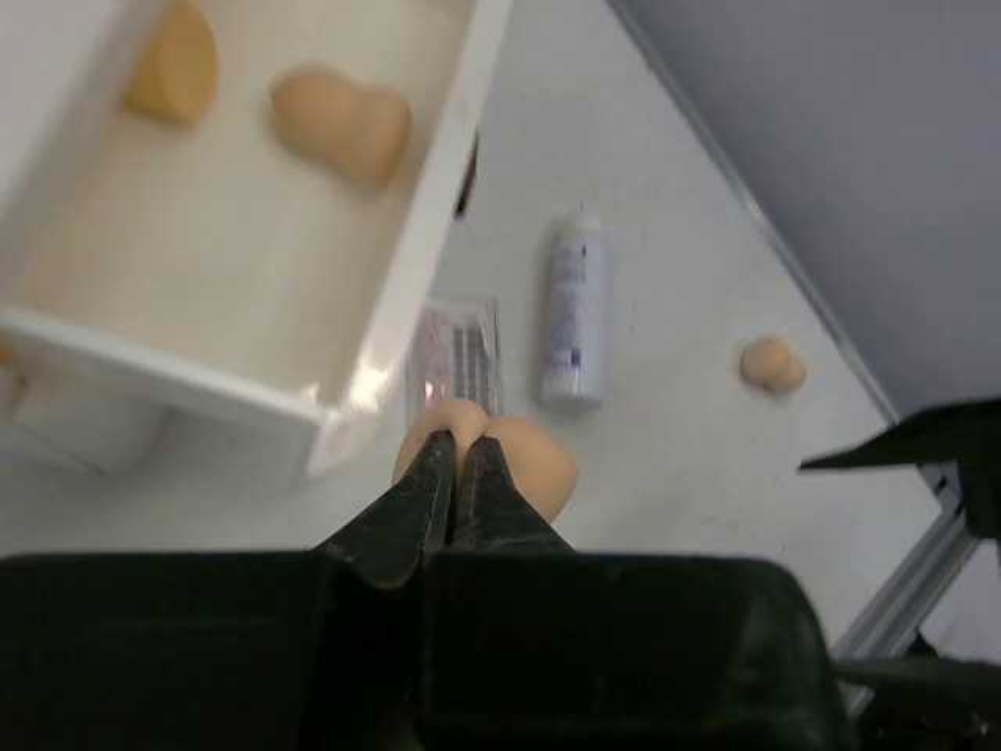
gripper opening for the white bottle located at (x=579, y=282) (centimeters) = 4.4
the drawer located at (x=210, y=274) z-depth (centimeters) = 24.5
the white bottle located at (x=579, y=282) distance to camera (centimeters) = 46.3
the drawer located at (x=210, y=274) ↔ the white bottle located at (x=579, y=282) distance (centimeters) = 28.5
